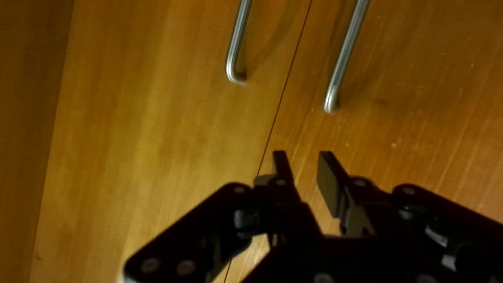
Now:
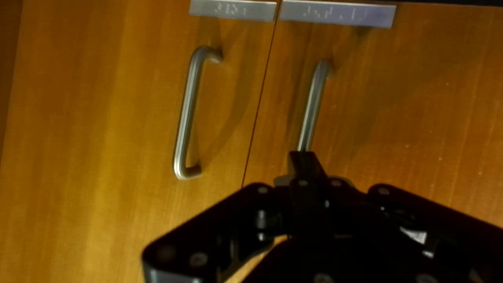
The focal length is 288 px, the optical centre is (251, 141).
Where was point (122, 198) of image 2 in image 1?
[172, 103]
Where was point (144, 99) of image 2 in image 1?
[199, 13]
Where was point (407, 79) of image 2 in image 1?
out of view
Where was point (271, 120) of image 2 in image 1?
[317, 31]
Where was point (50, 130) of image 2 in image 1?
[110, 42]
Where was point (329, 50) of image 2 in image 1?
out of view
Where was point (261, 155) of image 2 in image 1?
[304, 63]
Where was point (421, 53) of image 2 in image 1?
out of view
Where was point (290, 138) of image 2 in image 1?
[333, 47]
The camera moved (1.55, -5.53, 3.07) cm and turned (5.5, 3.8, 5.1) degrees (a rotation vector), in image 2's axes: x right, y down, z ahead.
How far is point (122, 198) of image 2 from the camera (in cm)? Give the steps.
In image 1: (172, 103)
Lens distortion: small
Without the rotation = (172, 103) rotated by (-5.5, -3.8, -5.1) degrees = (150, 138)
Shift in y = 138 − 198 = -60 px
Pixels from centre = 138 − 141 = -3 px
Depth = (focal length × move down − pixels from centre × move ahead) ÷ shift = (288 × (-5.53) − (-3) × 3.07) ÷ (-60) = (-1592.64 − (-9.21)) ÷ (-60) = -1583.43 ÷ (-60) = 26.4 cm
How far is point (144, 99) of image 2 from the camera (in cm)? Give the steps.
In image 1: (199, 13)
Lens distortion: small
Without the rotation = (199, 13) rotated by (-5.5, -3.8, -5.1) degrees = (171, 49)
Shift in y = 49 − 99 = -50 px
Pixels from centre = 49 − 141 = -92 px
Depth = (focal length × move down − pixels from centre × move ahead) ÷ shift = (288 × (-5.53) − (-92) × 3.07) ÷ (-50) = (-1592.64 − (-282.44)) ÷ (-50) = -1310.2 ÷ (-50) = 26.2 cm
